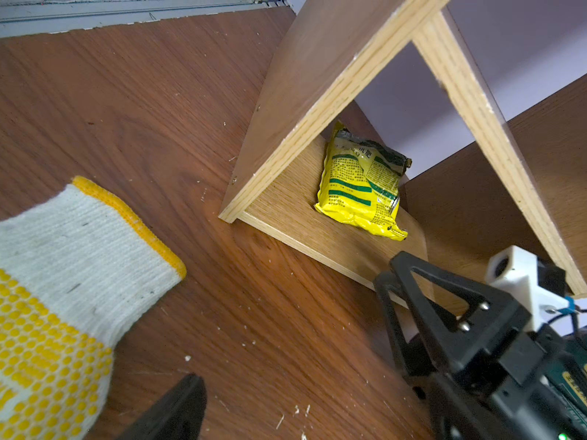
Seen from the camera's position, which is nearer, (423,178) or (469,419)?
(469,419)

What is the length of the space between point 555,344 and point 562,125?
0.321 m

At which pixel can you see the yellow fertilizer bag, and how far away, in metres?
(362, 183), 0.263 metres

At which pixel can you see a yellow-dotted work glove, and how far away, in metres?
[37,289], 0.124 metres

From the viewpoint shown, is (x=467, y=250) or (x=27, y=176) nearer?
(x=27, y=176)

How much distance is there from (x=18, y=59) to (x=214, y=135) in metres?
0.119

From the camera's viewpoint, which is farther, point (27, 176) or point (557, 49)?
point (557, 49)

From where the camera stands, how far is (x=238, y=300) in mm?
189

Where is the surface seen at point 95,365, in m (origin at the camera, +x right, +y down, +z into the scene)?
(-0.091, 0.063, 0.118)

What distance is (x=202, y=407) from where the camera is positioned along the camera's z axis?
0.089 metres

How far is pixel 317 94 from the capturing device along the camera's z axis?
0.124 m

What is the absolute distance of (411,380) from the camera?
18.5 centimetres

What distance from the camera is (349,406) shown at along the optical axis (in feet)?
0.691

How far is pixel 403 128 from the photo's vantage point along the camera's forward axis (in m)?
0.492

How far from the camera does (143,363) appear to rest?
142 mm

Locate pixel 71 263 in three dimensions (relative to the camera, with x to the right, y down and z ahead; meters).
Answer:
(-0.115, 0.021, 0.137)

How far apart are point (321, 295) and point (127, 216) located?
168mm

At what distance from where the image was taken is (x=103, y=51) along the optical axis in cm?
20.8

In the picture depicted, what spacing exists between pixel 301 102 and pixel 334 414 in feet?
0.739
